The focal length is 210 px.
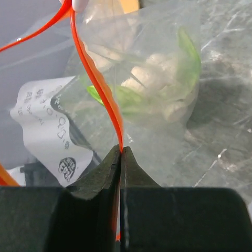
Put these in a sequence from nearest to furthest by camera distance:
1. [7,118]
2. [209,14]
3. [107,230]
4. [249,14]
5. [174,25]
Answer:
[107,230]
[249,14]
[209,14]
[174,25]
[7,118]

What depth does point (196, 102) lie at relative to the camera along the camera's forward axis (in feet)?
1.121

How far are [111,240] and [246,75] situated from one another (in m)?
0.301

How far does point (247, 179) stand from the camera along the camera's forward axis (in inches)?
11.28

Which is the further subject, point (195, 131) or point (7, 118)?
point (7, 118)

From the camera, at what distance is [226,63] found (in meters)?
0.309

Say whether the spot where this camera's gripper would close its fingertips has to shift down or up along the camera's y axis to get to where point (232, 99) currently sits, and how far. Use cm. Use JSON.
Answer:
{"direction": "up", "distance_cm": 5.7}

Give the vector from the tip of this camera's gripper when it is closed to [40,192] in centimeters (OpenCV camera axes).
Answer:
(-1.1, -0.7, -11.6)

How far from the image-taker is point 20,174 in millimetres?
430

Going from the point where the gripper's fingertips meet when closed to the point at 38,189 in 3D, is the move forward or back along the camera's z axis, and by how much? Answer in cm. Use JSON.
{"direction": "back", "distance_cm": 11.5}

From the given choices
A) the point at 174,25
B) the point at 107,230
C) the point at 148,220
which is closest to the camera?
the point at 148,220

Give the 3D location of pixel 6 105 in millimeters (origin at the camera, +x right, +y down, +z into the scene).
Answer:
(-362, -61, 622)

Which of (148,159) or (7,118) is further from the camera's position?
(7,118)

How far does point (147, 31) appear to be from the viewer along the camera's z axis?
0.407 m

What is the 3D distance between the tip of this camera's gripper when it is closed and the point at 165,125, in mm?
245

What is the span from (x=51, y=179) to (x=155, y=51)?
13.45 inches

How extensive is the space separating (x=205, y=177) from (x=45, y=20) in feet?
1.791

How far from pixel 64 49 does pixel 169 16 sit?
0.366m

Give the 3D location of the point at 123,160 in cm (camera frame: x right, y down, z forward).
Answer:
(-0.2, 1.9, 11.3)

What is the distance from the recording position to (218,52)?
318mm

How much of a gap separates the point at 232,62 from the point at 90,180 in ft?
0.991

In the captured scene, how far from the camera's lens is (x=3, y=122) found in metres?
0.646

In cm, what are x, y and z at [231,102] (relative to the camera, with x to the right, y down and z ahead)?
(15.7, -3.6, 30.3)

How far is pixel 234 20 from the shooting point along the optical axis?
30.2 centimetres

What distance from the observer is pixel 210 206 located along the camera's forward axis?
3.2 centimetres

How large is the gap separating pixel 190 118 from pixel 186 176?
3.93 inches

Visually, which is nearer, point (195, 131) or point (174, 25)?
point (195, 131)
